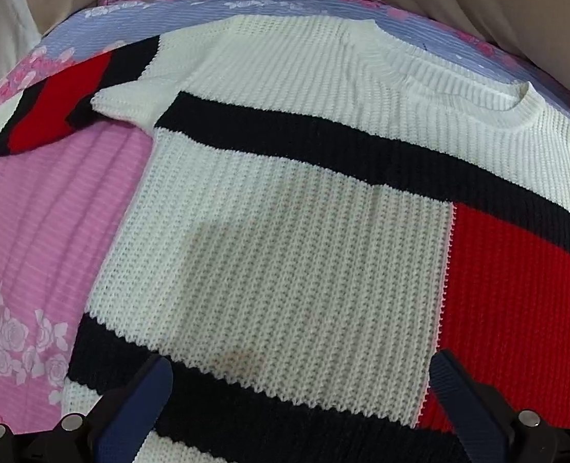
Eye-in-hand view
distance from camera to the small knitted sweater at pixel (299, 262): 19.7 cm
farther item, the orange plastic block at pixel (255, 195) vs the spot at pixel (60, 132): no orange plastic block in this image
